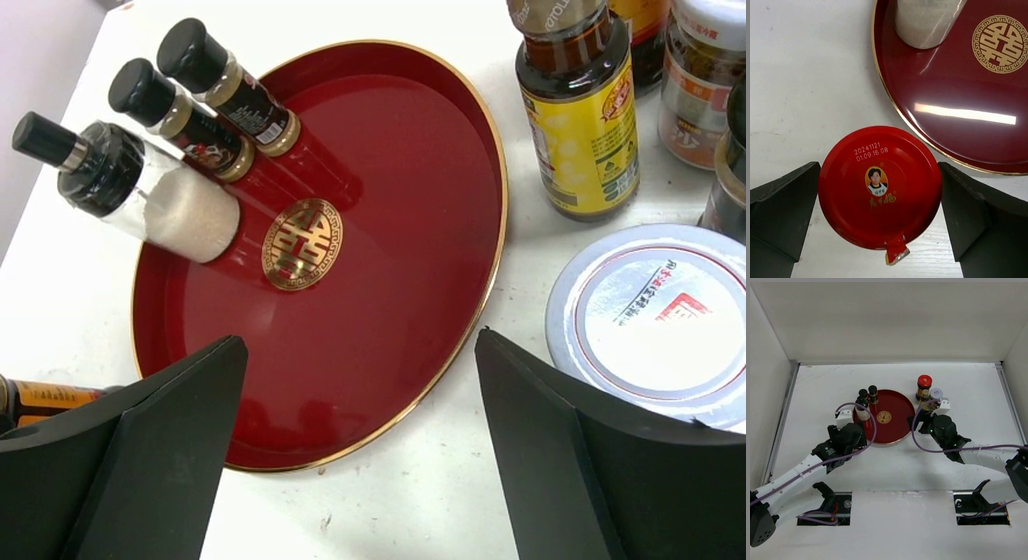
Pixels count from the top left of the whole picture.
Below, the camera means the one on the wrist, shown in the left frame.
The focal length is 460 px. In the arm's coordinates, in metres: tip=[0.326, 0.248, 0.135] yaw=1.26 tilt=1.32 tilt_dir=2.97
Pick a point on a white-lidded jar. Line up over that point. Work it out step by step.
White-lidded jar: at (705, 65)
Spot straight below the gripper: (471, 395)
Gap right in the picture: about 0.122 m
Gap up in the picture: about 0.095 m
Picture right, in the arm's axes = (cos(yaw), sin(yaw)) = (cos(1.26), sin(1.26)) = (0.306, 0.952)
Picture up, in the arm's axes = (-sin(yaw), cos(yaw)) = (-0.952, 0.306)
Move = gap right * picture right + gap up * picture up = 0.122 * (0.306, 0.952) + 0.095 * (-0.952, 0.306) = (-0.053, 0.145) m
Goal = tip + move = (0.326, 0.248) + (-0.053, 0.145) = (0.273, 0.393) m
Distance to move = sqrt((-0.053)^2 + 0.145^2) = 0.154 m
Already lined up (within 0.02 m)? 0.154 >= 0.02, so no
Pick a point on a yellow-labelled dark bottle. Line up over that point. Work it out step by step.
Yellow-labelled dark bottle: at (577, 116)
Spot straight below the gripper: (471, 395)
Gap right in the picture: about 0.078 m
Gap up in the picture: about 0.078 m
Picture right, in the arm's axes = (cos(yaw), sin(yaw)) = (cos(1.26), sin(1.26)) = (0.306, 0.952)
Picture up, in the arm's axes = (-sin(yaw), cos(yaw)) = (-0.952, 0.306)
Move = gap right * picture right + gap up * picture up = 0.078 * (0.306, 0.952) + 0.078 * (-0.952, 0.306) = (-0.050, 0.098) m
Goal = tip + move = (0.326, 0.248) + (-0.050, 0.098) = (0.276, 0.346) m
Distance to move = sqrt((-0.050)^2 + 0.098^2) = 0.110 m
Already lined up (within 0.02 m)? 0.110 >= 0.02, so no
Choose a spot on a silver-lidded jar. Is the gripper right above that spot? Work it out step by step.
Silver-lidded jar: at (659, 321)
Spot straight below the gripper: (471, 395)
Gap right in the picture: about 0.086 m
Gap up in the picture: about -0.002 m
Picture right, in the arm's axes = (cos(yaw), sin(yaw)) = (cos(1.26), sin(1.26)) = (0.306, 0.952)
Picture up, in the arm's axes = (-sin(yaw), cos(yaw)) = (-0.952, 0.306)
Move = gap right * picture right + gap up * picture up = 0.086 * (0.306, 0.952) + (-0.002) * (-0.952, 0.306) = (0.028, 0.081) m
Goal = tip + move = (0.326, 0.248) + (0.028, 0.081) = (0.354, 0.329) m
Distance to move = sqrt(0.028^2 + 0.081^2) = 0.086 m
Lined up (within 0.02 m)? 0.086 >= 0.02, so no
